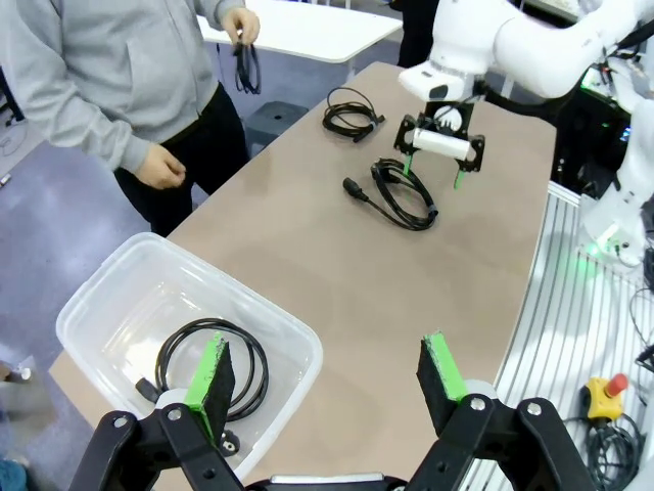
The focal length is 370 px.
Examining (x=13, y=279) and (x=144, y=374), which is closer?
(x=144, y=374)

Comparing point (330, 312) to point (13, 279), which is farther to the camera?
point (13, 279)

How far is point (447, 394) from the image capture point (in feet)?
0.342

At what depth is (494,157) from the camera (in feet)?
2.574

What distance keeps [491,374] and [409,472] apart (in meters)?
0.186

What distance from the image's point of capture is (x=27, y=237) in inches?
69.78

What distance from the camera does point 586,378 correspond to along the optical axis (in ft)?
2.010

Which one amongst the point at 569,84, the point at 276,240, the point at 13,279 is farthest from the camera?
the point at 13,279

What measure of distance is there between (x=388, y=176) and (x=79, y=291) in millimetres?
581

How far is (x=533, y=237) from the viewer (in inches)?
25.31

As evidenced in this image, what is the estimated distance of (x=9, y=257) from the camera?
1.688 metres

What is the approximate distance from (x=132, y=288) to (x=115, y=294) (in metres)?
0.030

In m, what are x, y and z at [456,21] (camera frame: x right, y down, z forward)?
(0.175, -0.307, 0.406)

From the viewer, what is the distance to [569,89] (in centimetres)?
37.6

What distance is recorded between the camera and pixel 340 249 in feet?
2.049

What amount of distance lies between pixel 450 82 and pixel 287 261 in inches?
14.82

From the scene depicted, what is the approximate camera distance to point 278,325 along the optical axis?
43.6 cm

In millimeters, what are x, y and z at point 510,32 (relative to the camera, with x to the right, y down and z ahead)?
(241, -286, 379)

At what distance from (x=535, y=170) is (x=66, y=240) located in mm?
2206

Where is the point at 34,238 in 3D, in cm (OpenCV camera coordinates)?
(-176.5, -8.6, 176.7)

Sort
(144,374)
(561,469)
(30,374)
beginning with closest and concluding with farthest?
1. (561,469)
2. (144,374)
3. (30,374)

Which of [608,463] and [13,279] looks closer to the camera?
[608,463]

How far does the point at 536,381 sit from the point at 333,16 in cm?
153.1
